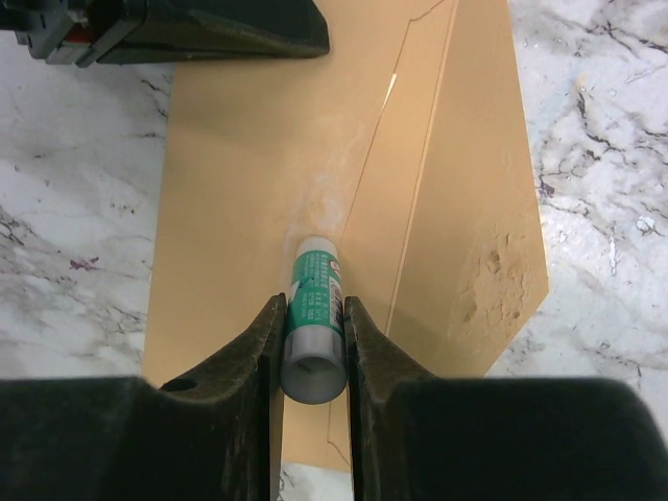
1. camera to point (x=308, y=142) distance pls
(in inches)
Close to 6.7 inches.
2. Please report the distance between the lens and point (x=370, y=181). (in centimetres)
About 17.4 centimetres.
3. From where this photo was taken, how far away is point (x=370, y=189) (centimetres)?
Estimated at 17.4 centimetres.
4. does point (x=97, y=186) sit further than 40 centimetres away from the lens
no
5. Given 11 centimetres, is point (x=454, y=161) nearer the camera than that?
no
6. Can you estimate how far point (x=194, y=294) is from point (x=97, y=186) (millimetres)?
approx 65 millimetres
